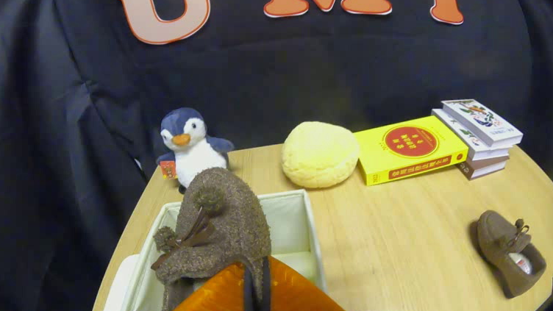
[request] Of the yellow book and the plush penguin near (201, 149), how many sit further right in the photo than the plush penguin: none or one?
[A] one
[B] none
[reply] [A] one
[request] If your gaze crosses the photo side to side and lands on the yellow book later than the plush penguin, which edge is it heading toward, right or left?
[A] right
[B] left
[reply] [A] right
